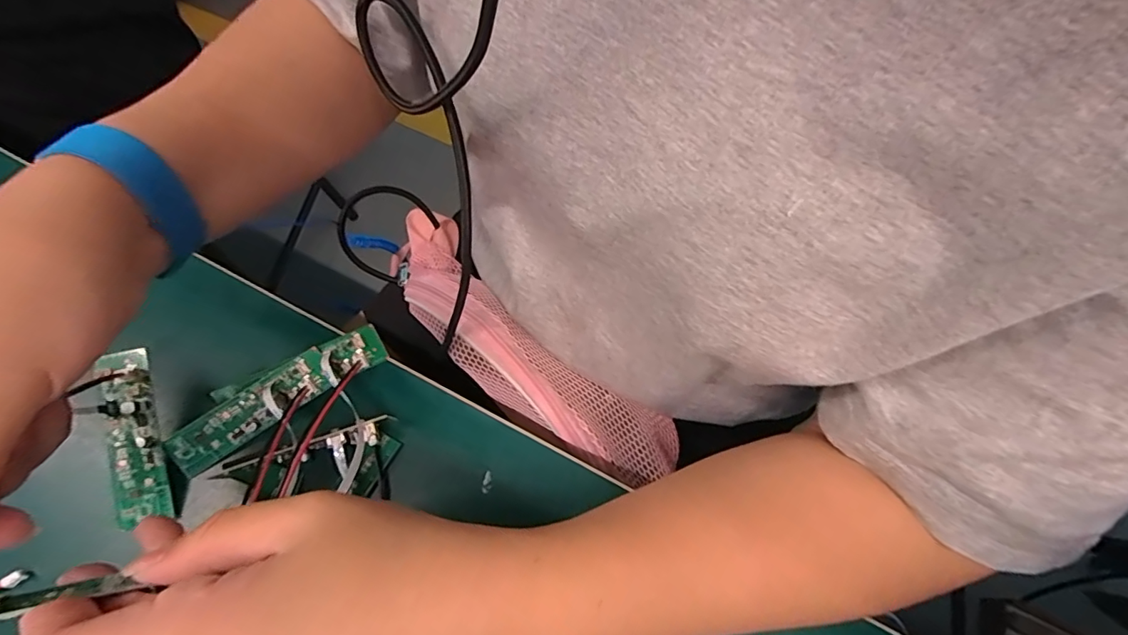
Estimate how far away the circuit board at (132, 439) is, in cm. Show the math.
Opposite edges: (116, 352), (146, 517)
Real size ≈ 8.0 cm
Size in the image = √((146 − 116)² + (517 − 352)²) = 168 px
Focal length ≈ 490 px
Depth = focal length × real size ÷ size in the image = 490 × 8.0 ÷ 168 = 23.3 cm
